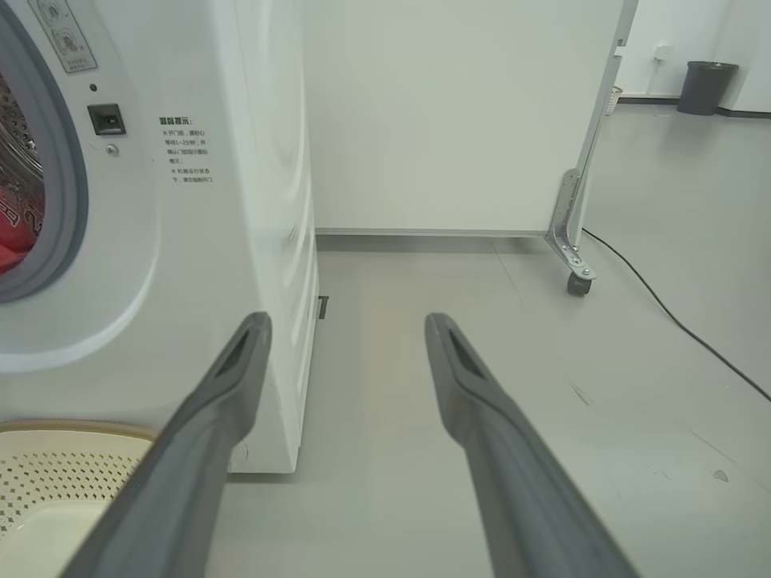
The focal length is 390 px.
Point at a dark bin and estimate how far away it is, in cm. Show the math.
Pixel: (707, 87)
Edges: (683, 82), (725, 92)
Size in the image = √((725 − 683)² + (92 − 82)²) = 43 px
Real size ≈ 27.6 cm
Distance = focal length × real size ÷ size in the image = 390 × 27.6 ÷ 43 = 250.3 cm
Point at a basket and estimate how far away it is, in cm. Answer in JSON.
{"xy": [4, 497], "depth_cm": 46.9}
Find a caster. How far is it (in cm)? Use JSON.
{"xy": [573, 280], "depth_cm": 83.0}
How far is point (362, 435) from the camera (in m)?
0.60
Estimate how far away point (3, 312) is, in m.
0.38
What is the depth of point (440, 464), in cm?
55.0
